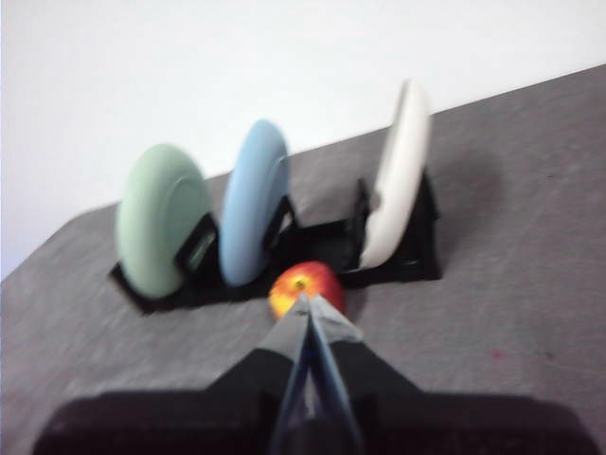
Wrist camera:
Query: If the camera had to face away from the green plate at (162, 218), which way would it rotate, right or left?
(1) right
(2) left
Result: 1
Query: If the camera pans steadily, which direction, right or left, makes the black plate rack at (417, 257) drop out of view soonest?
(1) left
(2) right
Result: 1
